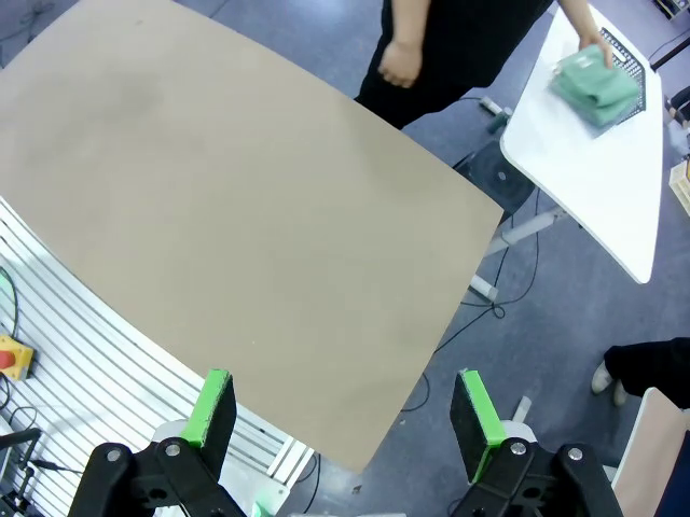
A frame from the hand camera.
### Estimate depth: the point at column 337, row 53. Answer in a sentence.
That's 184.8 centimeters.

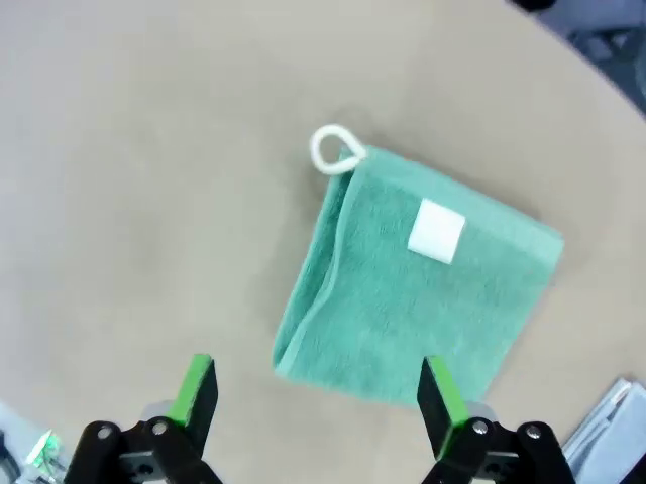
### Estimate depth: the point at column 18, row 324. Answer in a sentence.
That's 28.0 centimeters.

